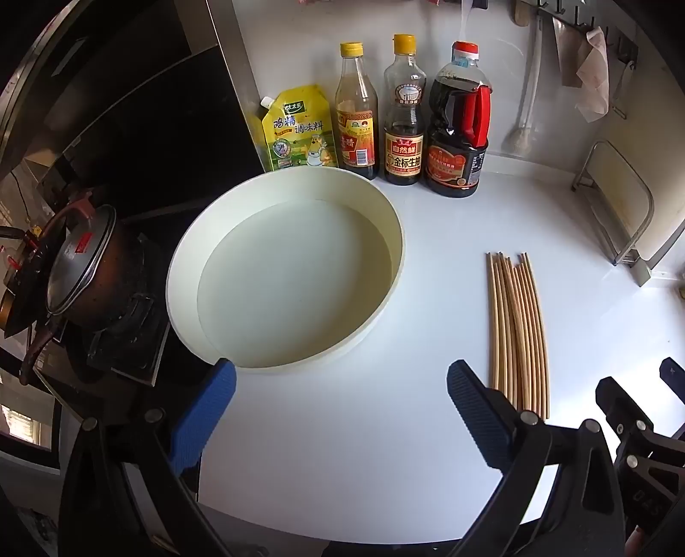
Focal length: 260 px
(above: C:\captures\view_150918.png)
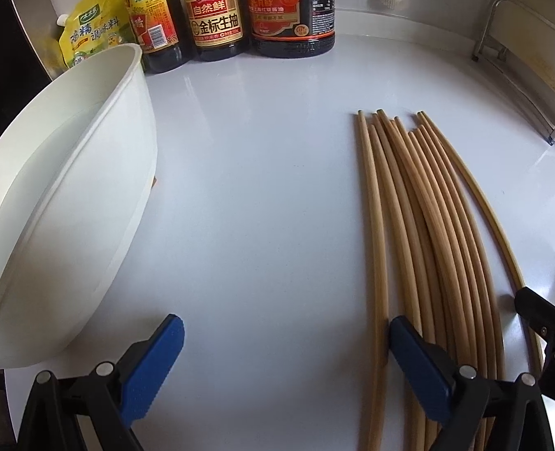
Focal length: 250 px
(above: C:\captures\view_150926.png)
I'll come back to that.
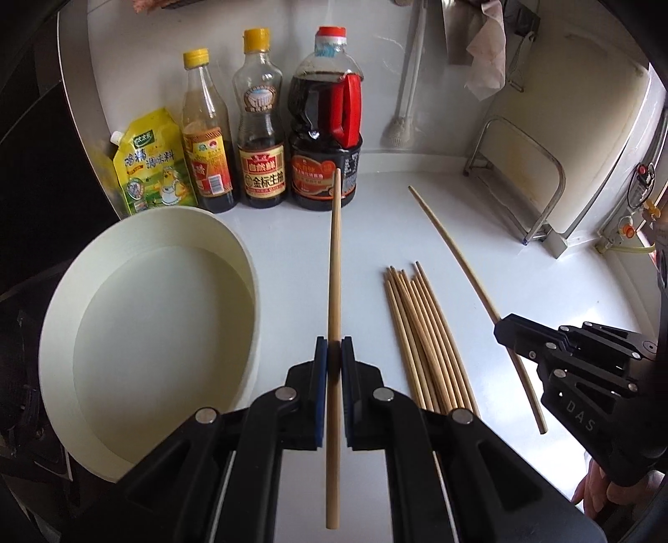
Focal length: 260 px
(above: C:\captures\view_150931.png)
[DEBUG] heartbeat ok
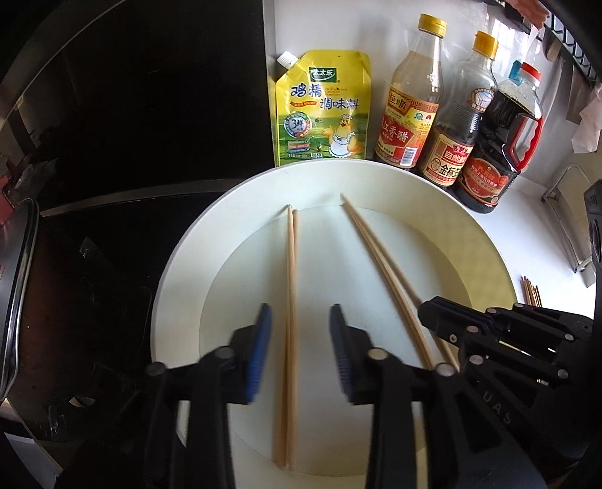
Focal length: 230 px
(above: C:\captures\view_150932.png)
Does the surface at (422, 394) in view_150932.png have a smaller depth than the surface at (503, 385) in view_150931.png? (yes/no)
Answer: Yes
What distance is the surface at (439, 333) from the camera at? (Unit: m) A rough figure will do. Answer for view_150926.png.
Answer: 0.10
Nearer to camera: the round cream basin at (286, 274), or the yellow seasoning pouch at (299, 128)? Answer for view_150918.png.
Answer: round cream basin
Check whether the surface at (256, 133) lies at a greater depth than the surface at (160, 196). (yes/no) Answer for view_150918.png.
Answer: No
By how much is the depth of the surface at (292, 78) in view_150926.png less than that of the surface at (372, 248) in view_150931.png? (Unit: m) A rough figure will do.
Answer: 0.12
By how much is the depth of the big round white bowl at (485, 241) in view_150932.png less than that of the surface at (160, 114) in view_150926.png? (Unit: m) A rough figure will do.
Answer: 0.04
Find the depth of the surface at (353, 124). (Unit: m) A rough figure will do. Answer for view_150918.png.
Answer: 0.34
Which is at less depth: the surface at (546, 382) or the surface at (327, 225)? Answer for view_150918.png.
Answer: surface at (546, 382)
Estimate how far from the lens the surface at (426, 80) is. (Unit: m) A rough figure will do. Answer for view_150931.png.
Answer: 0.31
